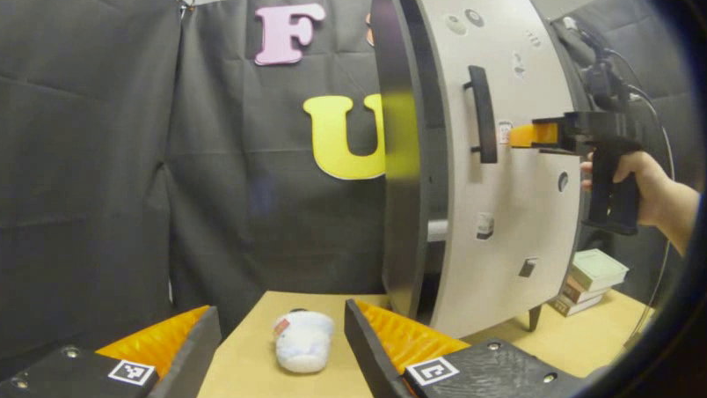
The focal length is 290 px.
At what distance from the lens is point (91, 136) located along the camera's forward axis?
50.4 centimetres

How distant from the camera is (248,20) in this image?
901mm

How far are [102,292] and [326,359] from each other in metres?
0.65

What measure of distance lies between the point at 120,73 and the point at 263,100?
1.758ft

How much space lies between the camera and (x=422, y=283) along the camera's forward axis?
1.633 ft

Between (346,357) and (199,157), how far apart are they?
0.87m

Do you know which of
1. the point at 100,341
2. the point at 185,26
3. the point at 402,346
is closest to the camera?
the point at 402,346

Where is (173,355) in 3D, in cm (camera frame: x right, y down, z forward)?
(-6.8, 7.9, 8.4)

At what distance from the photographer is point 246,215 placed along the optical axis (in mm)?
943

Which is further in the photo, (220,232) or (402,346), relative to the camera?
(220,232)

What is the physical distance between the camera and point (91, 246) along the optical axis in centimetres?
50.9

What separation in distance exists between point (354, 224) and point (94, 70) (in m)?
1.03

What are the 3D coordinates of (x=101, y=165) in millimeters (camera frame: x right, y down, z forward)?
(-704, -85, 555)

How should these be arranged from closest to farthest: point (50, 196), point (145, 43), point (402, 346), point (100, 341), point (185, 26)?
point (402, 346) → point (50, 196) → point (100, 341) → point (145, 43) → point (185, 26)

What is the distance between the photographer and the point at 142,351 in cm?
7.7

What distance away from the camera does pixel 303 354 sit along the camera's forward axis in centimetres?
49.6

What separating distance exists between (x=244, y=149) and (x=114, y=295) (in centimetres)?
72.9

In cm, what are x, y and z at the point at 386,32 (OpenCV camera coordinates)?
(10.6, -44.1, 56.5)

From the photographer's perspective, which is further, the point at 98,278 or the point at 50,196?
the point at 98,278

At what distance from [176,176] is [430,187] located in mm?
873

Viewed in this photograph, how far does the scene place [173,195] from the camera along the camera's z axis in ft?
2.89

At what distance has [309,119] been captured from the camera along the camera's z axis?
94.0 cm
